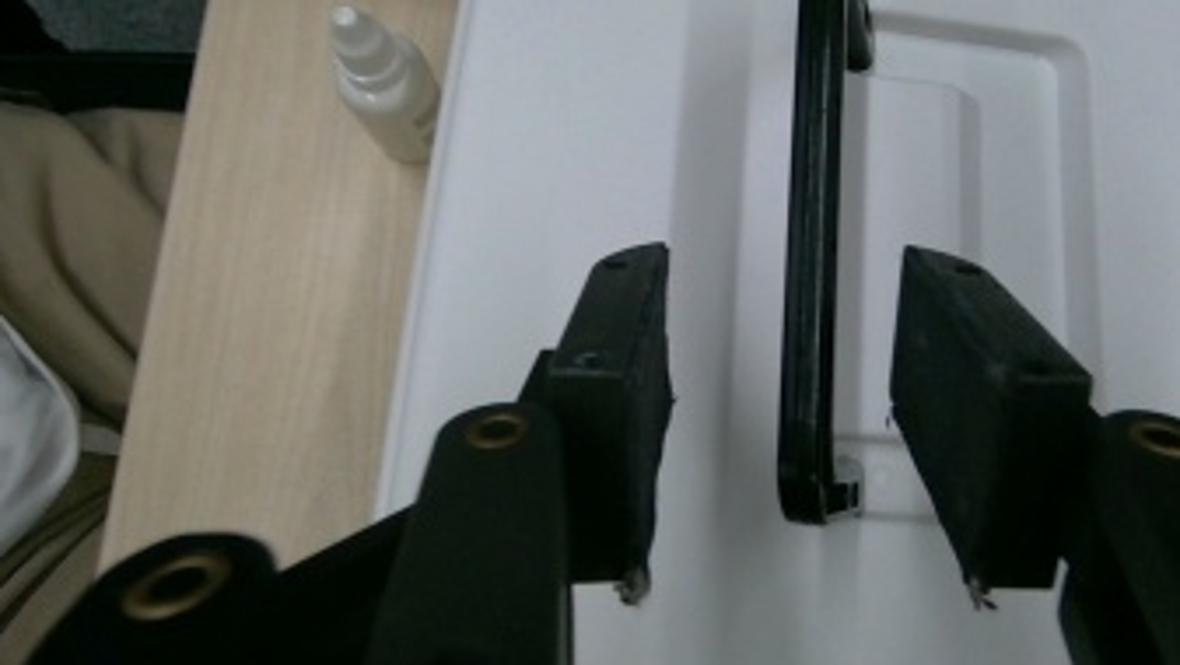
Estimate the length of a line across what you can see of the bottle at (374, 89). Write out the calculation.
True span ≈ 2.9 cm
Edges: (350, 109), (418, 54)
Apparent span = √((418 - 350)² + (109 - 54)²) = 87 px
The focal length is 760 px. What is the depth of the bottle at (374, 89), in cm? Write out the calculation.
Depth = focal length × true span / apparent span = 760 × 2.9 / 87 = 25.3 cm
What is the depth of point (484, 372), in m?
0.144
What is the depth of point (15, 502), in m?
0.324
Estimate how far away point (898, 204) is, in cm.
16.6
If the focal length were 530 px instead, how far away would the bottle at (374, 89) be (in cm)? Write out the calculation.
Depth = focal length × true span / apparent span = 530 × 2.9 / 87 = 17.7 cm
